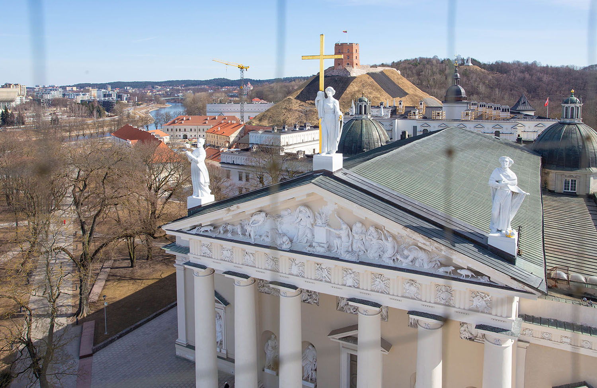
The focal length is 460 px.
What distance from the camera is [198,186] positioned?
20469mm

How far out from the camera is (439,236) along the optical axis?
44.5ft

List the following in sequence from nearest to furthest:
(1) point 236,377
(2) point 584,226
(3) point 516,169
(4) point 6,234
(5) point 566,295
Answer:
(5) point 566,295, (1) point 236,377, (2) point 584,226, (3) point 516,169, (4) point 6,234

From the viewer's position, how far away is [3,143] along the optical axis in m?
56.1

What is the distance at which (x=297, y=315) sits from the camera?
1688 centimetres

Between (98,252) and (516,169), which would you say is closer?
(516,169)

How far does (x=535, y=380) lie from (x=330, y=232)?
846 cm

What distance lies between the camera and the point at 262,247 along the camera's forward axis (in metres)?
16.5

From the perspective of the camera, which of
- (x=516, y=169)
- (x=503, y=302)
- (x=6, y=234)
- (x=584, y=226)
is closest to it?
(x=503, y=302)

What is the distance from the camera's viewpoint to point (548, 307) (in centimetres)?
1507

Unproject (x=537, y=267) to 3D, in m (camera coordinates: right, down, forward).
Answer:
(7.31, 2.25, 14.20)

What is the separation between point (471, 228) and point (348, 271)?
13.8 feet

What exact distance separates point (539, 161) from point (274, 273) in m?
24.5

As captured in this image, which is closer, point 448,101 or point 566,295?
point 566,295

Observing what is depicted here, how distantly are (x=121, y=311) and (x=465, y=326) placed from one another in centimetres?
2497

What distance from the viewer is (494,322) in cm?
1314

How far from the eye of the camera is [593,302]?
1473 centimetres

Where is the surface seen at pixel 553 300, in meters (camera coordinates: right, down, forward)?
(8.18, 3.42, 14.95)

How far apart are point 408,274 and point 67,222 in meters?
51.6

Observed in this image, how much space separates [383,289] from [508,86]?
2651 inches

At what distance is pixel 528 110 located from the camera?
73938 mm

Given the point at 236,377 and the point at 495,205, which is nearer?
the point at 495,205

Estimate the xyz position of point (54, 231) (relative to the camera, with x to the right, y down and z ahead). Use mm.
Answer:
(-15772, 2395, 30078)
